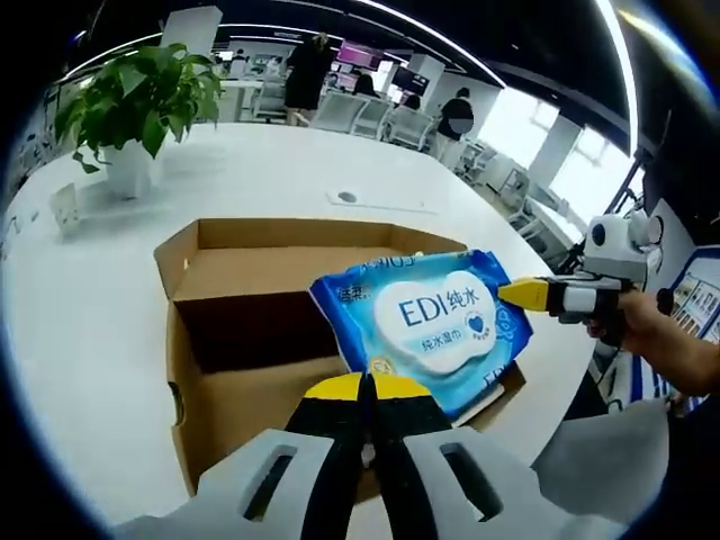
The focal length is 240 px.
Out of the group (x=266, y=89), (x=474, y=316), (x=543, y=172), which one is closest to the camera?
(x=474, y=316)

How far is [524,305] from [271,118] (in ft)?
10.196

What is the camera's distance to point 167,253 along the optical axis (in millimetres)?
134

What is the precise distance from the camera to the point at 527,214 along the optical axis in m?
1.972

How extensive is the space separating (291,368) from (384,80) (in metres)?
6.152

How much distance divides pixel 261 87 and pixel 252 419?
307.7 centimetres

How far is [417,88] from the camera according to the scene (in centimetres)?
299.1

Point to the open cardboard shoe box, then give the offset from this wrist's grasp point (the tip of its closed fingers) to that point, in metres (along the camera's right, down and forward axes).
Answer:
(242, 336), offset (-0.108, 0.010, 0.057)

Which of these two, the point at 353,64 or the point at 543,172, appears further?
the point at 543,172

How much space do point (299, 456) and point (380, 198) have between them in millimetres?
547

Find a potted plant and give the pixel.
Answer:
[129, 107]

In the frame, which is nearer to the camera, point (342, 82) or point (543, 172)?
point (342, 82)

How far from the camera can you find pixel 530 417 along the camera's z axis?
9.63 inches

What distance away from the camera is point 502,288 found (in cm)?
18.8

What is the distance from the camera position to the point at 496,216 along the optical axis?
815 mm

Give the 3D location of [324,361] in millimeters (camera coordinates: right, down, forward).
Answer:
(-46, 98, 232)

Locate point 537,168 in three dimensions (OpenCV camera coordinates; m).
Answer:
(3.563, -2.099, 3.772)

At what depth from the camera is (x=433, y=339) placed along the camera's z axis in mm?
146

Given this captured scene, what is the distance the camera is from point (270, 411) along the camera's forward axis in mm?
176
